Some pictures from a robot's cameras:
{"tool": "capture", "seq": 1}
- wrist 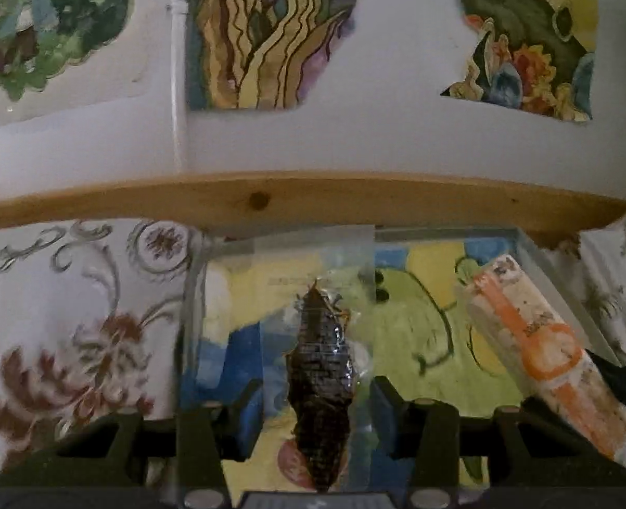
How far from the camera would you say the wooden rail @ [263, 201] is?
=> 14.8 inches
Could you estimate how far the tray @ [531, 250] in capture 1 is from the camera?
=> 14.5 inches
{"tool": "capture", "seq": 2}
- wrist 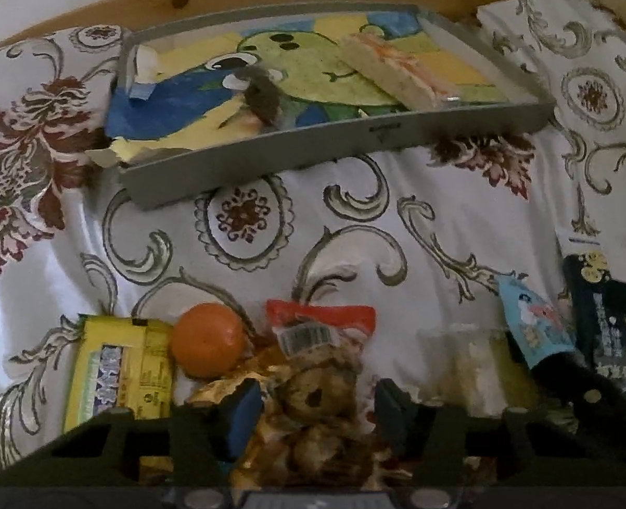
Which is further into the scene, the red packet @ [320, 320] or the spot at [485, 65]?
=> the spot at [485, 65]
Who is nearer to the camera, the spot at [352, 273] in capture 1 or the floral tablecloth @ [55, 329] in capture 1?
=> the floral tablecloth @ [55, 329] in capture 1
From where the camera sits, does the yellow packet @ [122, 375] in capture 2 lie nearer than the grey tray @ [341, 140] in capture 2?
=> yes
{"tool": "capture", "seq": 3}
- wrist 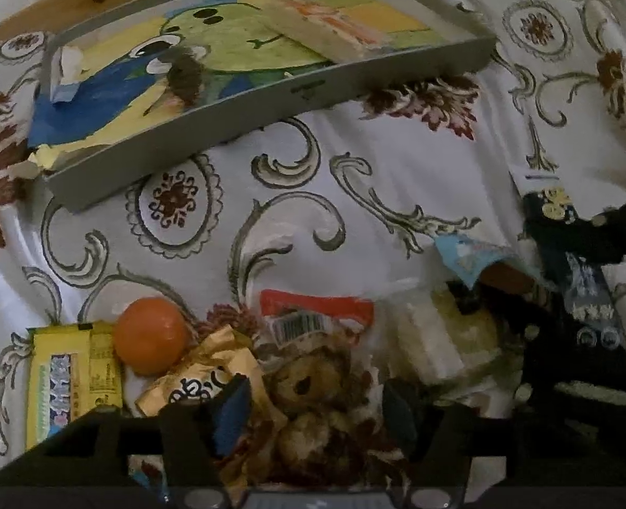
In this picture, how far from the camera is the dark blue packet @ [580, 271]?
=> 7.0 inches
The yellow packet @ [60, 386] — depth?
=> 5.7 inches
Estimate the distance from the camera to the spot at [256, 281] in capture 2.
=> 8.1 inches
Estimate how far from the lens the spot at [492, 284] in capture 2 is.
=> 8.7 inches
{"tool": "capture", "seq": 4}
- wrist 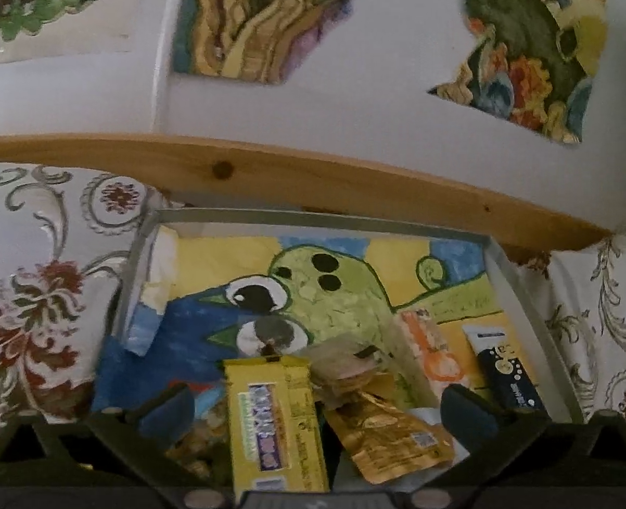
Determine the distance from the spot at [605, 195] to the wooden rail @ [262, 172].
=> 19.6 inches
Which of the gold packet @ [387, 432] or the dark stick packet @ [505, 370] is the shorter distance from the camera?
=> the gold packet
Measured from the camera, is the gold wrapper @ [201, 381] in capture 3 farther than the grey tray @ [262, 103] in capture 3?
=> no
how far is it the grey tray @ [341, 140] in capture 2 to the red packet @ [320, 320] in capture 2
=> 4.5 inches
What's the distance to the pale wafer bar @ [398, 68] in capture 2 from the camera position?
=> 10.9 inches
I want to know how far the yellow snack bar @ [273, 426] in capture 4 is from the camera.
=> 7.5 inches
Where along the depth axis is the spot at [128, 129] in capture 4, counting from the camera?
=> 15.3 inches
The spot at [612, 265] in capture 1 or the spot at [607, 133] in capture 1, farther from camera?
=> the spot at [607, 133] in capture 1
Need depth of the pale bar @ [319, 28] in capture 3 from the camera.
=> 10.1 inches
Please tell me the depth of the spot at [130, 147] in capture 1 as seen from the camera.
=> 15.8 inches
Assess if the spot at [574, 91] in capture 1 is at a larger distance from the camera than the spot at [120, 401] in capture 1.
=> yes
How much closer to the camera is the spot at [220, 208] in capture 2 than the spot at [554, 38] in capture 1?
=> 5.3 inches
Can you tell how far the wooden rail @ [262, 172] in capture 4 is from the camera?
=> 14.2 inches
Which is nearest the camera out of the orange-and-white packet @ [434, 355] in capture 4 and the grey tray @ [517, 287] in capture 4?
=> the orange-and-white packet
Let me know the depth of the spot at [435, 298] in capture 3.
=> 6.8 inches
